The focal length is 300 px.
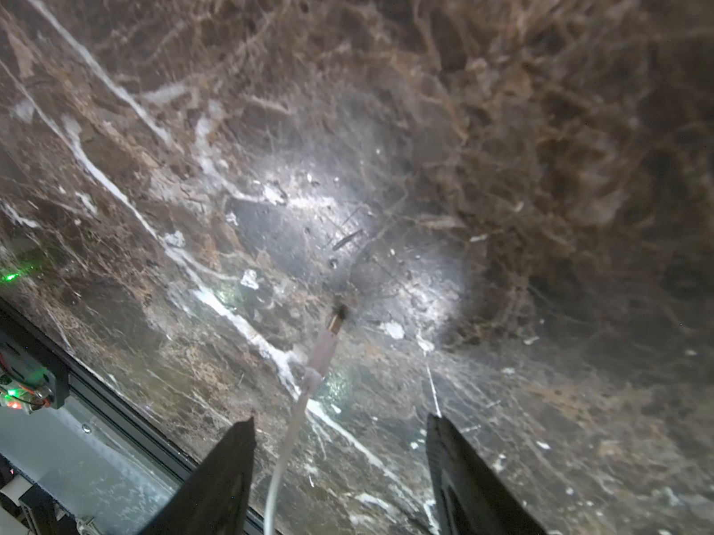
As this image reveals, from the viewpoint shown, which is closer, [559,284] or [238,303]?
[559,284]

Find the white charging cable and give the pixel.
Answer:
(285, 449)

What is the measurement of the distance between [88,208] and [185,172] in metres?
0.07

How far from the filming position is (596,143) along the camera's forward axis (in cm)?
7.3

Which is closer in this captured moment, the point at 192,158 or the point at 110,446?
the point at 192,158

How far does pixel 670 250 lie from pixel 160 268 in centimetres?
18.5

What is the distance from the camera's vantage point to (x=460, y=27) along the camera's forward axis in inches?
2.79

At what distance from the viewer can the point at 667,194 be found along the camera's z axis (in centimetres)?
7.3

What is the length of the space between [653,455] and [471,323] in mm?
71

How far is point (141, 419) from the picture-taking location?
23.0 cm

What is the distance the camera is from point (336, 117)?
8.8cm

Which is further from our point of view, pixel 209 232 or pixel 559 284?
pixel 209 232

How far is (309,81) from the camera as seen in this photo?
8.6 cm

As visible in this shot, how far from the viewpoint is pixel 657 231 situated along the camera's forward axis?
0.08 metres

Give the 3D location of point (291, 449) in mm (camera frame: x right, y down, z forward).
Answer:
(-39, 99, 174)

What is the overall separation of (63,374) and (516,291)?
0.33 meters

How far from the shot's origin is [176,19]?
89mm

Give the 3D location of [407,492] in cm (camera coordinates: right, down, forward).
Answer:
(2.5, 10.8, 15.6)
